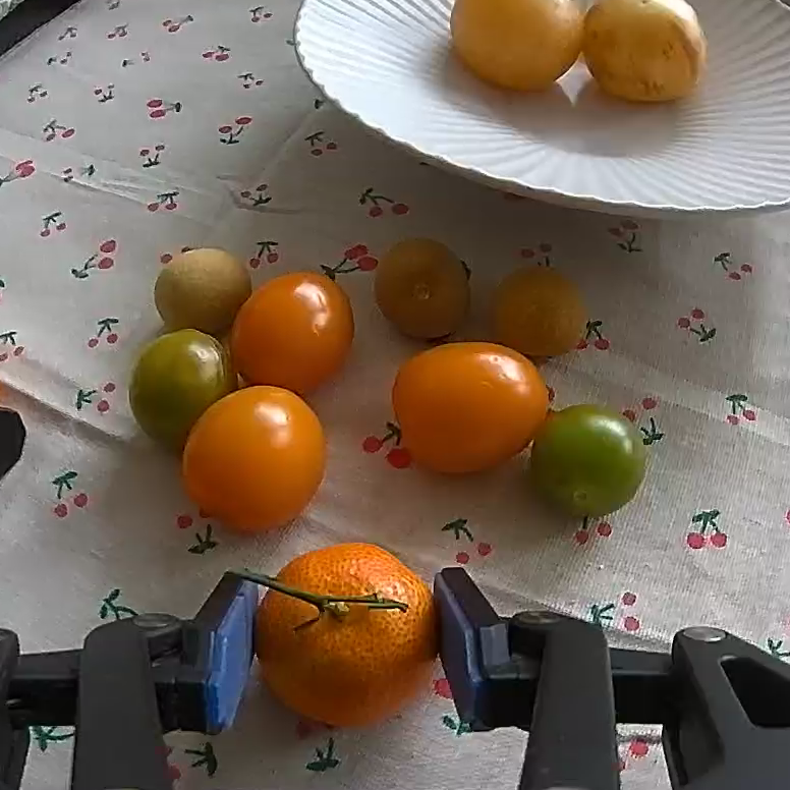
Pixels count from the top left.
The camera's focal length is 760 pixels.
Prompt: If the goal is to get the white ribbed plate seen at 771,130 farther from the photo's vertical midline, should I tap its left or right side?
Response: left

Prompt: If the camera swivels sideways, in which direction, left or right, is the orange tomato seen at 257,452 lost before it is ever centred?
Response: right

